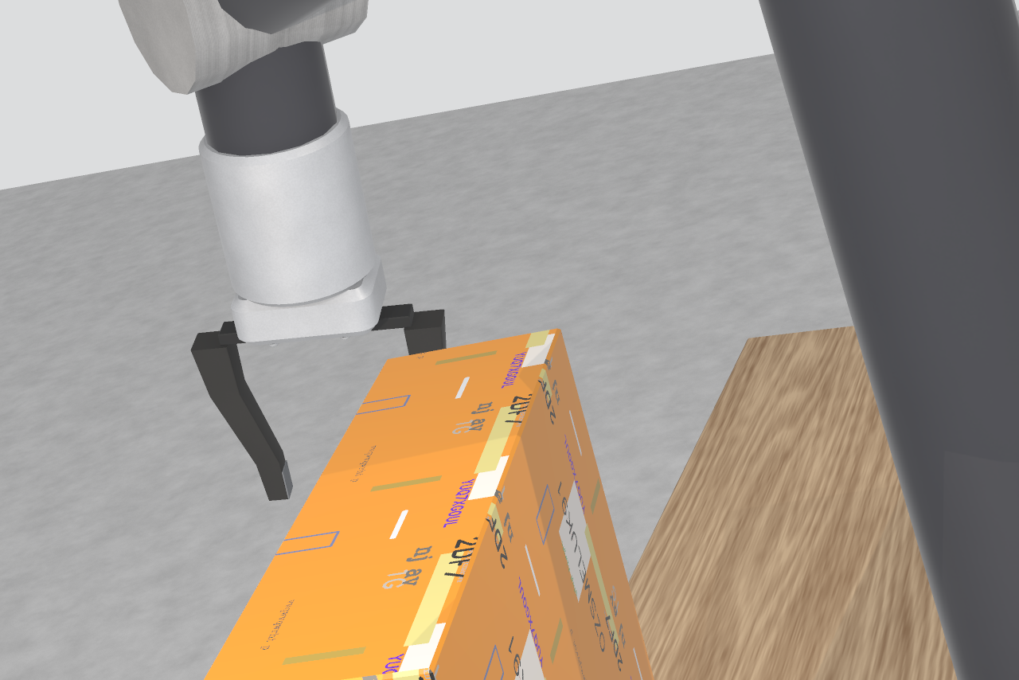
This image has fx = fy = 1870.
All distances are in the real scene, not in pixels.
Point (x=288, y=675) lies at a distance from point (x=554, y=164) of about 4.26 m.
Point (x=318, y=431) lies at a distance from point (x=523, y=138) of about 1.77 m.
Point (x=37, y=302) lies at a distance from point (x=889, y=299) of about 4.39 m.
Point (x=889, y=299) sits 0.46 m from the camera.
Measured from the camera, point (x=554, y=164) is 4.61 m away.
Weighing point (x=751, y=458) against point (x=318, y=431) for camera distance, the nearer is point (x=751, y=458).
